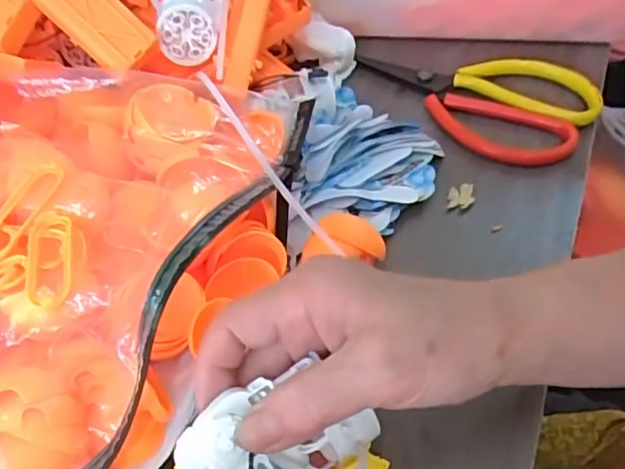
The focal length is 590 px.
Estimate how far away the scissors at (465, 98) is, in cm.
37.7
